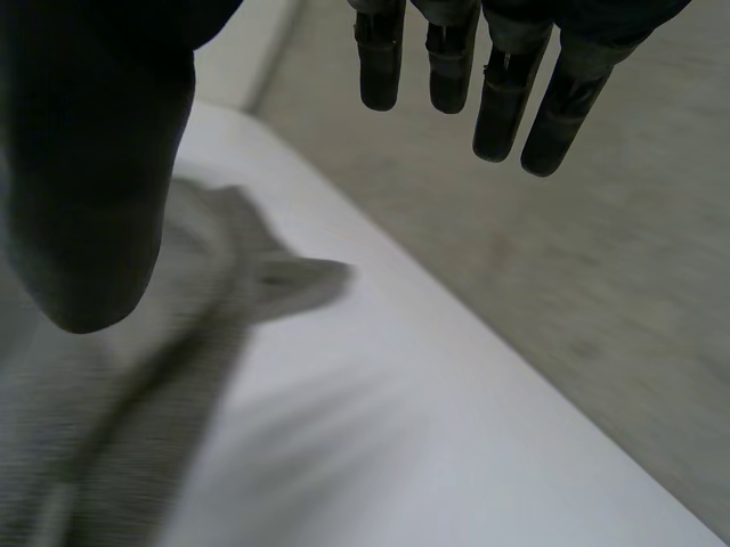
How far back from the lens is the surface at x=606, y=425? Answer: around 60.6 centimeters
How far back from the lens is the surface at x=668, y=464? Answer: around 56.8 centimeters
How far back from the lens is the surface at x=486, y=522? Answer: around 35.9 centimeters
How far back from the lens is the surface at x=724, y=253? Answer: around 52.4 centimeters
